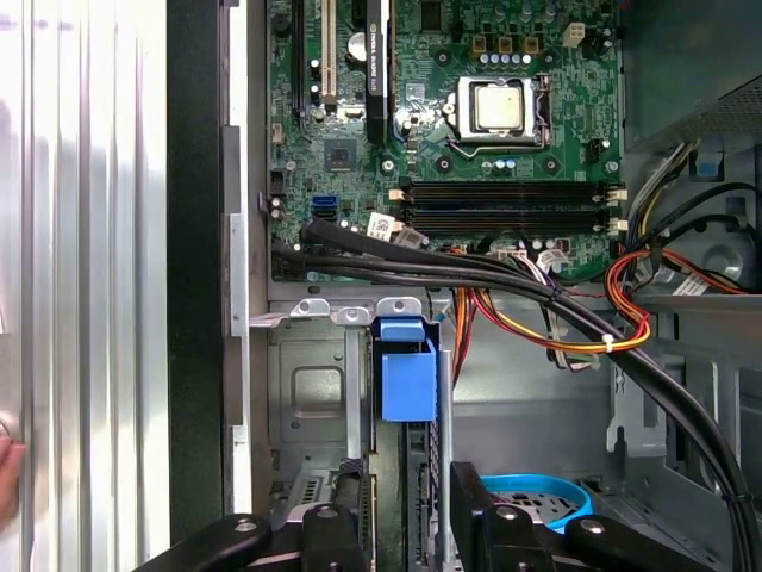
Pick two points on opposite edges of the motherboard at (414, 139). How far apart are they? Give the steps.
Physical size ≈ 24.4 cm
Edge pixels: (269, 139), (618, 139)
Size in the image = 618 − 269 = 349 px
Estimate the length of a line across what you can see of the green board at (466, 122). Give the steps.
Physical size ≈ 24.4 cm
Edge pixels: (270, 122), (617, 122)
Size in the image = 617 − 270 = 347 px
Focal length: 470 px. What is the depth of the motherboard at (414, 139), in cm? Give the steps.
Depth = focal length × physical size / size in the image = 470 × 24.4 / 349 = 32.9 cm
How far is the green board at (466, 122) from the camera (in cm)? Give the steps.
Depth = focal length × physical size / size in the image = 470 × 24.4 / 347 = 33.0 cm
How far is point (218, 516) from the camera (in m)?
0.162
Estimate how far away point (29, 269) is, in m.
0.330
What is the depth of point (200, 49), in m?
0.163
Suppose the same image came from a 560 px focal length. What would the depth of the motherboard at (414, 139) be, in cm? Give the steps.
Depth = focal length × physical size / size in the image = 560 × 24.4 / 349 = 39.2 cm
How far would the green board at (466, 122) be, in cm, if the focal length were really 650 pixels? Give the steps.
Depth = focal length × physical size / size in the image = 650 × 24.4 / 347 = 45.7 cm
